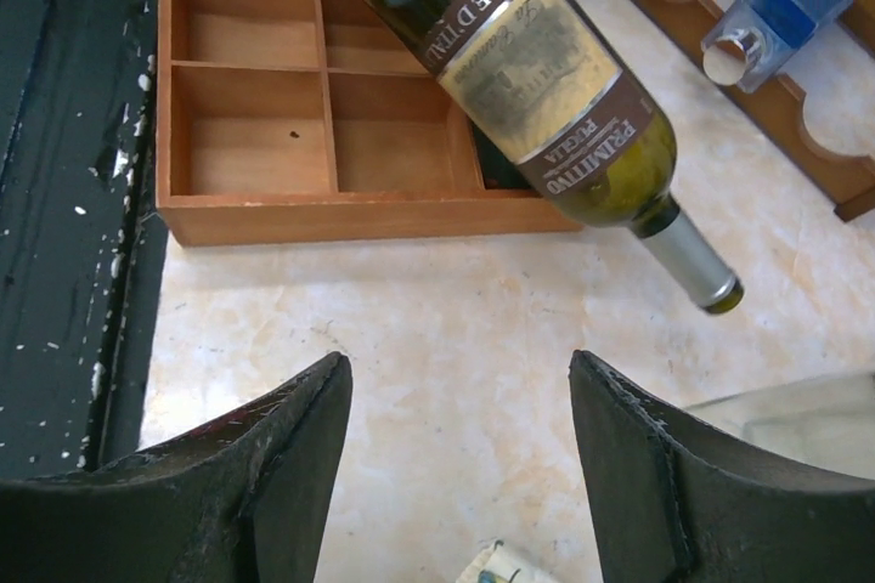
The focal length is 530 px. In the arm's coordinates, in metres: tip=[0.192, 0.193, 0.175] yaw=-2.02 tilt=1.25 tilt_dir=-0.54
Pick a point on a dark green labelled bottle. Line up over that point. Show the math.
Dark green labelled bottle: pixel (518, 55)
Going straight down, the gripper lands at: (384, 433)
Error right in the picture ≈ 0.030 m
Error up in the picture ≈ 0.147 m
Picture right, in the arm's axes = (cos(yaw), sin(yaw)) = (cos(-2.02), sin(-2.02)) = (-0.434, -0.901)
Picture up, in the arm's axes = (-sin(yaw), cos(yaw)) = (0.901, -0.434)
Move = error right * picture right + error up * picture up = 0.030 * (-0.434, -0.901) + 0.147 * (0.901, -0.434) = (0.119, -0.091) m
Target = tip + move = (0.192, 0.193) + (0.119, -0.091) = (0.311, 0.102) m
Distance to move = sqrt(0.119^2 + (-0.091)^2) = 0.150 m
Lined up to begin with (within 0.02 m)? 0.150 >= 0.02, so no
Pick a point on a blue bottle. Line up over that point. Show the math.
Blue bottle: pixel (765, 29)
Going straight down, the gripper lands at: (384, 433)
Error right in the picture ≈ 0.248 m
Error up in the picture ≈ 0.288 m
Picture right, in the arm's axes = (cos(yaw), sin(yaw)) = (cos(-2.02), sin(-2.02)) = (-0.434, -0.901)
Picture up, in the arm's axes = (-sin(yaw), cos(yaw)) = (0.901, -0.434)
Move = error right * picture right + error up * picture up = 0.248 * (-0.434, -0.901) + 0.288 * (0.901, -0.434) = (0.152, -0.348) m
Target = tip + move = (0.192, 0.193) + (0.152, -0.348) = (0.344, -0.155) m
Distance to move = sqrt(0.152^2 + (-0.348)^2) = 0.380 m
Lined up to begin with (within 0.02 m)? 0.380 >= 0.02, so no
